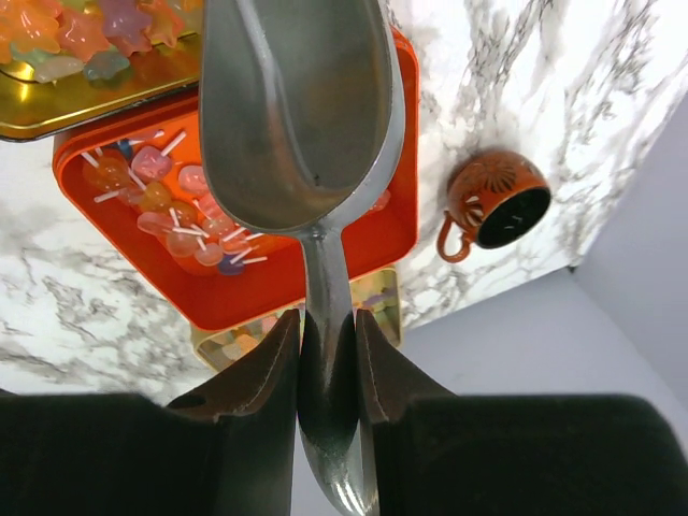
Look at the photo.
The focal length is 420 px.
Input: Tell me: the spot at pixel x=463, y=239 or the spot at pixel x=620, y=280, which is nearer the camera?
Output: The spot at pixel x=463, y=239, I think.
Input: At what distance from the camera does the spot at pixel x=245, y=28 appear?
Output: The camera is 0.175 metres from the spot at pixel x=245, y=28.
Input: Looking at this photo, what's the depth of the spot at pixel x=86, y=254?
Output: Around 0.299 metres.
